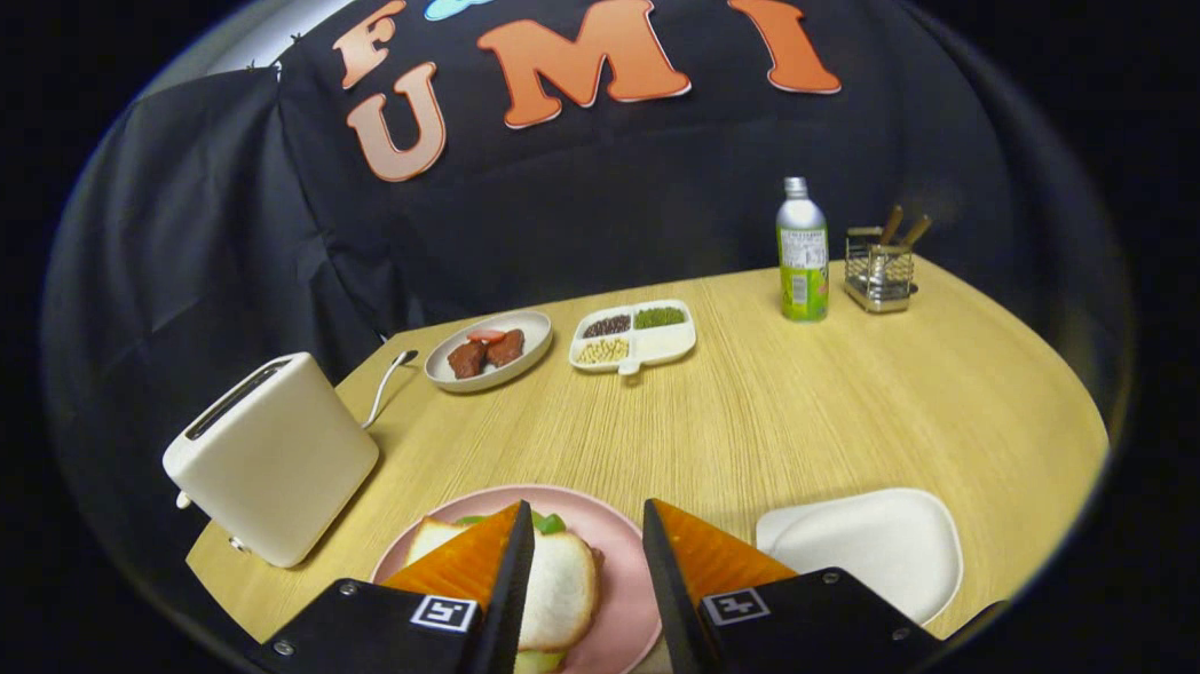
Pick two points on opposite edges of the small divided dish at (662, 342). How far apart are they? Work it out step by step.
True span ~ 15.8 cm
Edges: (569, 350), (694, 328)
Span in the image = sqrt((694 - 569)**2 + (350 - 328)**2) = 127 px
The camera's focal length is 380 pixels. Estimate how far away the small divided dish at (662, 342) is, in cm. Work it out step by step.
Depth = focal length * true span / span in the image = 380 * 15.8 / 127 = 47.3 cm
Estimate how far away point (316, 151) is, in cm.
72.2
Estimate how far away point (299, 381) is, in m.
0.27
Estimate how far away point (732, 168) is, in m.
0.55
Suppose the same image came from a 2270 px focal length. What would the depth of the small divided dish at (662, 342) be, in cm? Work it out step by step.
Depth = focal length * true span / span in the image = 2270 * 15.8 / 127 = 282.4 cm
